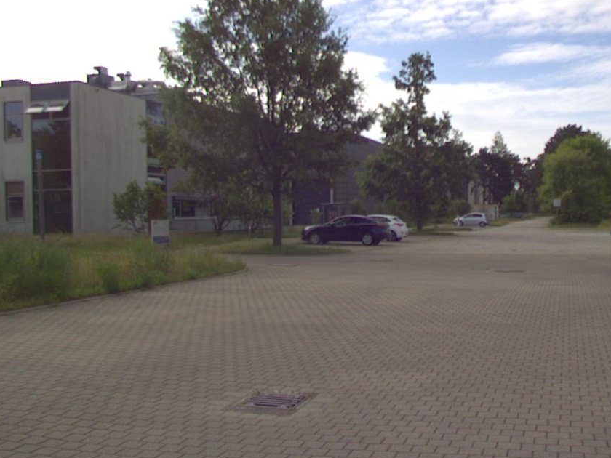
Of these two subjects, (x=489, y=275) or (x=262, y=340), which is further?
(x=489, y=275)

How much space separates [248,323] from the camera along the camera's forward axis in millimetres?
10555

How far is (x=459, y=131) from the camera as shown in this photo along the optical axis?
56234mm

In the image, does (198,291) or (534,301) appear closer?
(534,301)

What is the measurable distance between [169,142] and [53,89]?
11838 millimetres

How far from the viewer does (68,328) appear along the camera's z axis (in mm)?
10173

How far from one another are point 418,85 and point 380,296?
143 feet

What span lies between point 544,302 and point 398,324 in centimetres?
338

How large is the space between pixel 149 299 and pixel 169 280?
276 centimetres

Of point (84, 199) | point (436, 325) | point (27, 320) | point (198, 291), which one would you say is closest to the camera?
point (436, 325)

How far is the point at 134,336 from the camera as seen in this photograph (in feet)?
31.2

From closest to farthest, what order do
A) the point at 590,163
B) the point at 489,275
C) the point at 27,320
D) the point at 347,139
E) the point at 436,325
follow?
the point at 436,325 → the point at 27,320 → the point at 489,275 → the point at 347,139 → the point at 590,163

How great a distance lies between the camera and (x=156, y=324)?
1047 cm

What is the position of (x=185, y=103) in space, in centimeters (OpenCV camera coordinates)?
(-430, -441, 2658)

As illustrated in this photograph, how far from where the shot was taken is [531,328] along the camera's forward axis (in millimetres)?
9648

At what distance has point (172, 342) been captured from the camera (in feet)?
30.1

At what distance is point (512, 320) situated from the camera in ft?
34.0

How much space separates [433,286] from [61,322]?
7.51 m

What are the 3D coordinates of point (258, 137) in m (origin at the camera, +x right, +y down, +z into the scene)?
(-1.73, -3.37, 27.47)

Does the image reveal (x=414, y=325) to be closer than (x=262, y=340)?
No

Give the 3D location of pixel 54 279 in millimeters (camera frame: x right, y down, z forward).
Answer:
(-4349, 855, 12921)

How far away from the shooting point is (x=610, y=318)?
10.2 meters

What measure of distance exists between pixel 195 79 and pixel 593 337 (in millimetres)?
21650
